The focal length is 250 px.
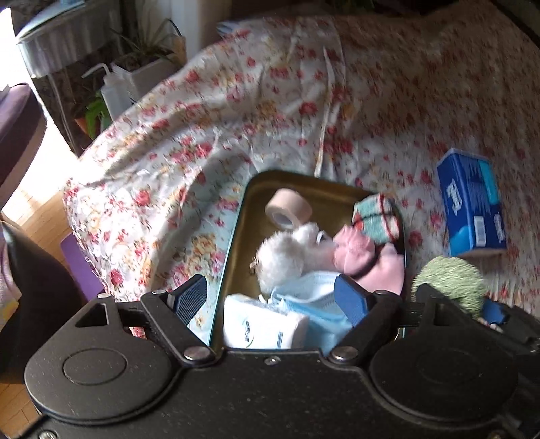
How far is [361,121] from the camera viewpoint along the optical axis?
0.34 m

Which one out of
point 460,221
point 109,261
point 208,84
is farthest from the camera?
point 208,84

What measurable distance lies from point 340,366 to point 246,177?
11.13 inches

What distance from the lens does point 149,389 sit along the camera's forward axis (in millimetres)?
43

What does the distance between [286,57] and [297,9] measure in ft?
0.86

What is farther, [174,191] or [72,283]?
[72,283]

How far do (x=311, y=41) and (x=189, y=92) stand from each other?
206 millimetres

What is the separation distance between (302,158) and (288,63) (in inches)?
5.63

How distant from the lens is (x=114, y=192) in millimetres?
287

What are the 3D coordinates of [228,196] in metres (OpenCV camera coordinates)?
(-0.054, -0.030, 0.304)

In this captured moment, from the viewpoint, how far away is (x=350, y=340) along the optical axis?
0.07 meters

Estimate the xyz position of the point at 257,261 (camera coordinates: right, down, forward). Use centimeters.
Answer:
(-1.4, 3.9, 23.8)

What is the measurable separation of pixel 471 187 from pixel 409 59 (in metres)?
0.32

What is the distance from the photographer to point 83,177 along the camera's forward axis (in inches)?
11.78

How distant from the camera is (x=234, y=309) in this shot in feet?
0.69

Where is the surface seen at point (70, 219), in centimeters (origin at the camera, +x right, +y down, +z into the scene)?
(-32.2, -0.1, 30.7)

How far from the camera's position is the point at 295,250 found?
23.9 cm

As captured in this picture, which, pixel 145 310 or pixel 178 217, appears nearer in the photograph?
pixel 145 310

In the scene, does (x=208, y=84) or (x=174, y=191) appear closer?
(x=174, y=191)

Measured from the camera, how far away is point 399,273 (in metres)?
0.23

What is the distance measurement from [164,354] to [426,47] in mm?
742

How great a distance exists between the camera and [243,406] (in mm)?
43

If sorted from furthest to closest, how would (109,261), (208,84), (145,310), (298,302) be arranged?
(208,84) → (109,261) → (298,302) → (145,310)
